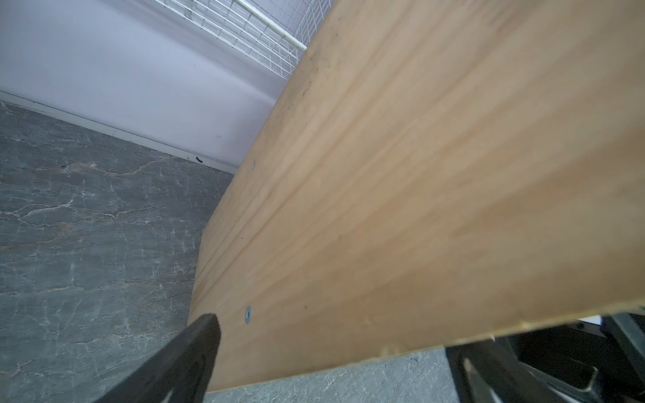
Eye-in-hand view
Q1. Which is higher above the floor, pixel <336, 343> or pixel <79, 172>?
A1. pixel <336, 343>

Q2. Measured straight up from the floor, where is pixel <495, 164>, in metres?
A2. about 0.364 metres

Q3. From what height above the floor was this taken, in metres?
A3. about 0.370 metres

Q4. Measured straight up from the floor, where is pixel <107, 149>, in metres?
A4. about 0.000 metres

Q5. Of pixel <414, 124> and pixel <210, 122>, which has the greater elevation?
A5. pixel <414, 124>

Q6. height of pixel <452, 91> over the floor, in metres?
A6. about 0.366 metres

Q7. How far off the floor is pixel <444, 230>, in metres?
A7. about 0.345 metres

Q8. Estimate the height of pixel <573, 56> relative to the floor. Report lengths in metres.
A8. about 0.388 metres

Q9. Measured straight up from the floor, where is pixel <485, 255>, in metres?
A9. about 0.352 metres

